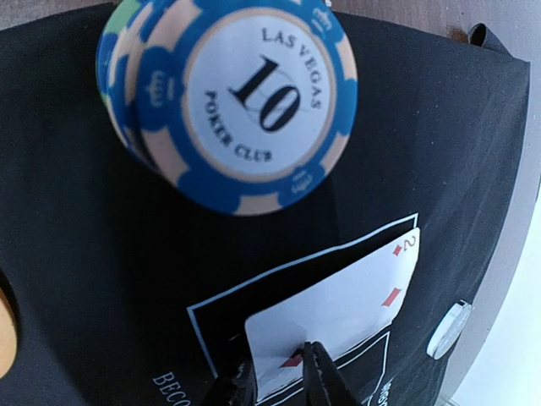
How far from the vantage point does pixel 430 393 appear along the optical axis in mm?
287

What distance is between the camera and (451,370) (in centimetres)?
36.7

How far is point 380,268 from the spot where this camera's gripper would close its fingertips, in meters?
0.053

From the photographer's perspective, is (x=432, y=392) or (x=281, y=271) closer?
(x=281, y=271)

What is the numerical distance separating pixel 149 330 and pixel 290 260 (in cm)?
4.6

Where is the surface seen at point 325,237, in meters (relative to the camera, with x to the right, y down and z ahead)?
(0.016, 0.012, 0.091)

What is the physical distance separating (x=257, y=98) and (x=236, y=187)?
0.014 m

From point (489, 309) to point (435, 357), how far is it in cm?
27.1

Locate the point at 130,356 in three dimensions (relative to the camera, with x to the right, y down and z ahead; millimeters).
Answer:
(-41, 45, 67)

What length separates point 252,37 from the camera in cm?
3.7

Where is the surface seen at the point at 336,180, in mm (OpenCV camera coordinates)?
(19, -6, 86)

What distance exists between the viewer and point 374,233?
103mm

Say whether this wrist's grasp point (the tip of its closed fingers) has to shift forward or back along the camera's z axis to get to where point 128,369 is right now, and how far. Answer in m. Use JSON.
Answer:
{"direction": "back", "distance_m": 0.025}

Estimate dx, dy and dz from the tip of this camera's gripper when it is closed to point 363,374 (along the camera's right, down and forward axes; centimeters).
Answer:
(5.1, 4.9, 5.3)

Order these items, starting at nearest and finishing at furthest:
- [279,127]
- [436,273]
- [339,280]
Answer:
[279,127] → [339,280] → [436,273]

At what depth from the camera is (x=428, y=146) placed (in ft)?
0.357

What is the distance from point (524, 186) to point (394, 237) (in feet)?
1.061

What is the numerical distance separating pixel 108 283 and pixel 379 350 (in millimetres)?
148

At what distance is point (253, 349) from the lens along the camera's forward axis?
0.284 ft

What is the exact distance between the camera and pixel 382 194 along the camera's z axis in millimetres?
100

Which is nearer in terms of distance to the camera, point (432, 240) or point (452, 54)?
point (452, 54)

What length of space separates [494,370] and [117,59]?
2.768 ft

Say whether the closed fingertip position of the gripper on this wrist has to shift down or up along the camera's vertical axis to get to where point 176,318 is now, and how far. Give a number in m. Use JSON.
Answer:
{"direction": "up", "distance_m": 0.022}

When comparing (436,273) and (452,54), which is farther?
(436,273)

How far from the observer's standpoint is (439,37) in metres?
0.095

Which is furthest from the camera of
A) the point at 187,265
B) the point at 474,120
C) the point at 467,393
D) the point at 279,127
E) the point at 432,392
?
the point at 467,393

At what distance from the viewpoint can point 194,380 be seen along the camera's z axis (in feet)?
0.267
